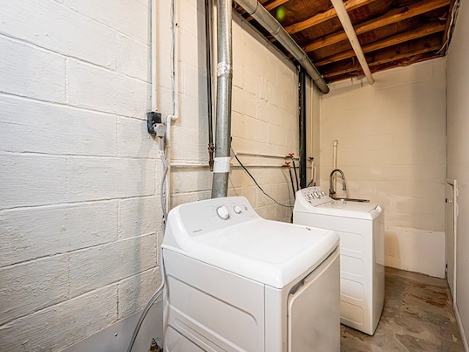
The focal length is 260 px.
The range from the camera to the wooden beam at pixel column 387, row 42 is 8.2 feet.
